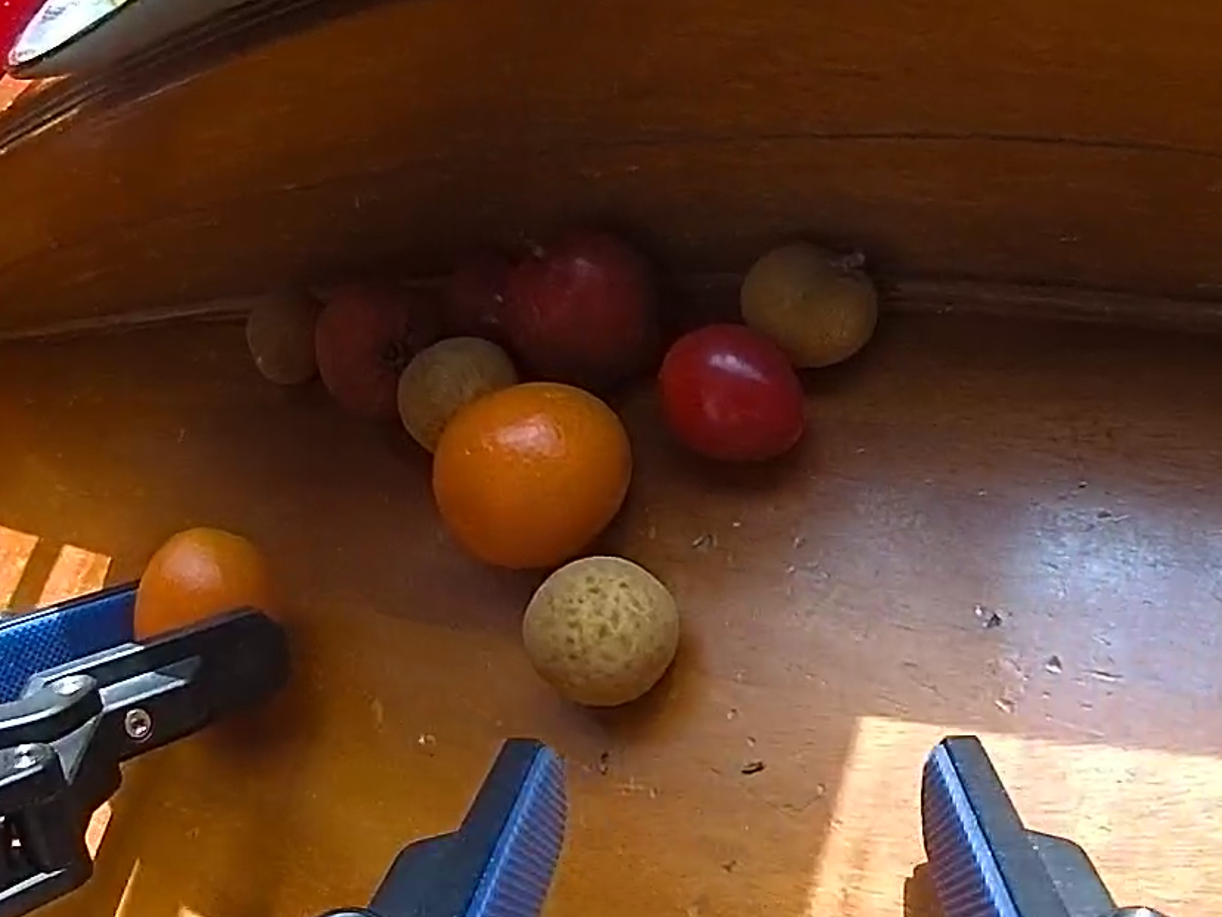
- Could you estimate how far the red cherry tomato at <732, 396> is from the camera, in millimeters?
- The depth is 158 mm.
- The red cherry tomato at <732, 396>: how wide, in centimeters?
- 2.6 cm
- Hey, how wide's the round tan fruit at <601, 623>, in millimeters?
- About 24 mm, judging by the image.
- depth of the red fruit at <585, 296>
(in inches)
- Estimated at 6.7 in.
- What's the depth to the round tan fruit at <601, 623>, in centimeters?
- 14.0 cm or so.
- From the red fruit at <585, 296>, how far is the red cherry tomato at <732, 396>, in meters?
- It comes to 0.038 m.
